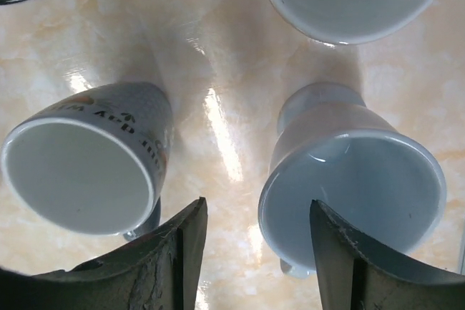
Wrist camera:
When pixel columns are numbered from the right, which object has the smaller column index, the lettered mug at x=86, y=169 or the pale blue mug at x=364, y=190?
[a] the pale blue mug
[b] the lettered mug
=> a
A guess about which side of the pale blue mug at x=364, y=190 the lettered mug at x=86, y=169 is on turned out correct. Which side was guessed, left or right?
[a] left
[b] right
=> a
